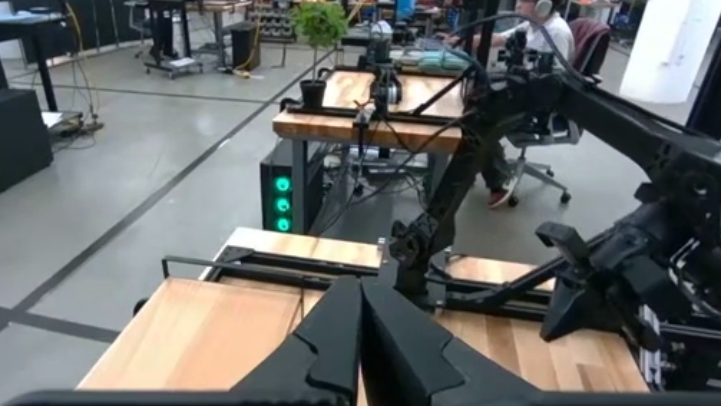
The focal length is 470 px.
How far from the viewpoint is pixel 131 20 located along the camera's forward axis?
235.67 inches

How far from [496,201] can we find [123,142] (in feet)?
10.268

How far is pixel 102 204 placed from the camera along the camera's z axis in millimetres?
2948

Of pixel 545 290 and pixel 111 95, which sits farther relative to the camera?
pixel 111 95

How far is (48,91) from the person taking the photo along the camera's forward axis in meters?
4.086

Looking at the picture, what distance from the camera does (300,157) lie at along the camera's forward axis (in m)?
2.183

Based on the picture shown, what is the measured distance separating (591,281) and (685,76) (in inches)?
217.79

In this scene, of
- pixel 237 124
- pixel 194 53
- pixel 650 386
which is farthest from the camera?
pixel 194 53

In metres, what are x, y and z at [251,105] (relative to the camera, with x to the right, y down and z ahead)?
(-1.219, -1.079, 5.111)

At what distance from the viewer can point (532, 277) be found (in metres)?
0.825

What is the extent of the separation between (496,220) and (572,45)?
47.54 inches

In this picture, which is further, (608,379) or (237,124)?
(237,124)

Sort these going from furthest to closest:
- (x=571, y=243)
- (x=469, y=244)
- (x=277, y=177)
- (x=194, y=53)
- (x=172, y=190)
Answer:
(x=194, y=53), (x=172, y=190), (x=469, y=244), (x=277, y=177), (x=571, y=243)

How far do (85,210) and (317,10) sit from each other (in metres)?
2.018

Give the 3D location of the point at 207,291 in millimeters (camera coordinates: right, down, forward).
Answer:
(-295, 171, 864)

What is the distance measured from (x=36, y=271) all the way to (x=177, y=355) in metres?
2.075

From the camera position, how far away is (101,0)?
17.926ft

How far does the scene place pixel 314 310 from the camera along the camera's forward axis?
83 mm

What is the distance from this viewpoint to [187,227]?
108.92 inches

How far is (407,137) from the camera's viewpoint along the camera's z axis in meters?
1.883

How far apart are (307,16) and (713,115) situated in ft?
5.317

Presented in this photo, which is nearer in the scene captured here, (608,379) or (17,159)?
(608,379)

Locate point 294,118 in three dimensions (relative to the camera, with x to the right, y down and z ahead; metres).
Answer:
(-0.284, -0.358, 1.969)
